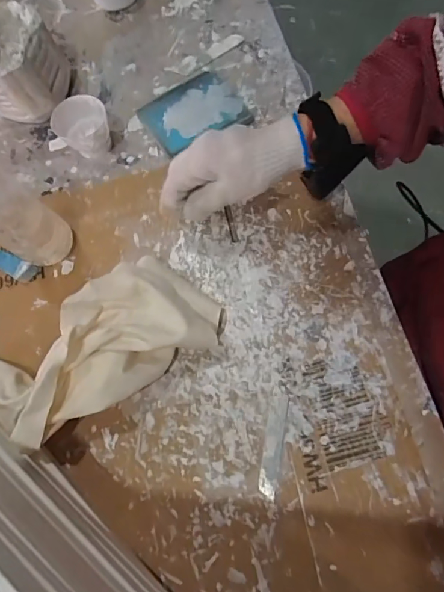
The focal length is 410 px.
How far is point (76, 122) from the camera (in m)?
0.478
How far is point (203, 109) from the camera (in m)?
0.511
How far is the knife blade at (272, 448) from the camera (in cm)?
39.6
